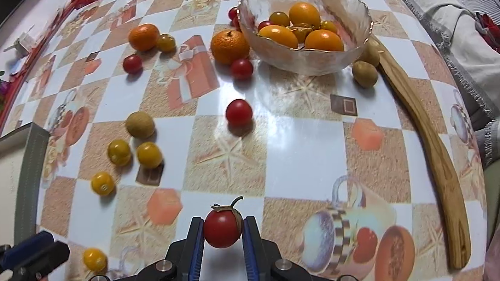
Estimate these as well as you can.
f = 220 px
teleop here, will the red tomato at (238, 112) fit between the pads at 1 cm open? Yes or no?
=> no
Find the distance between the red tomato at (238, 112) and the camera.
=> 16.0 cm
